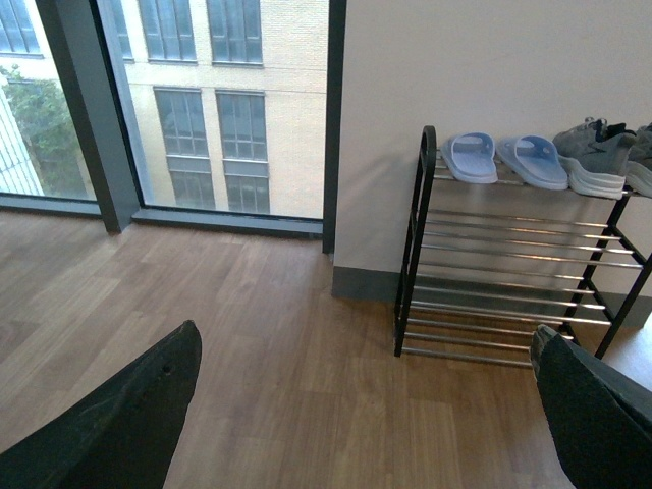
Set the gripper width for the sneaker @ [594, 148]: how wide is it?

Approx. 12.9 cm.

